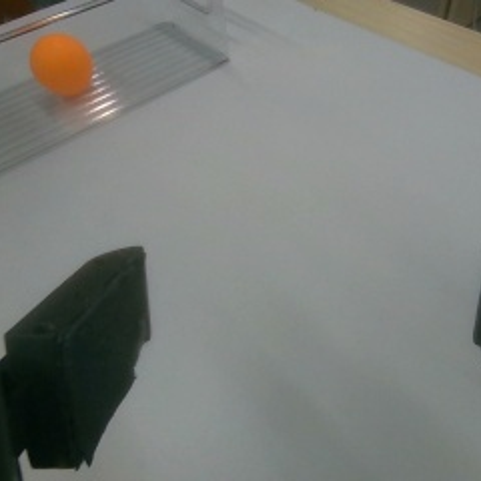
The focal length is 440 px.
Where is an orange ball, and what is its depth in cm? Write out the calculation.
Pixel: (61, 59)
Opposite edges: (62, 35), (62, 95)
Apparent span = 95 − 35 = 60 px
True span ≈ 3.9 cm
Distance = focal length × true span ÷ apparent span = 440 × 3.9 ÷ 60 = 28.6 cm
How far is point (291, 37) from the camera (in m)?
0.359
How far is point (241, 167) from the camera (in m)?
0.265
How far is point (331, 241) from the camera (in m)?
0.227
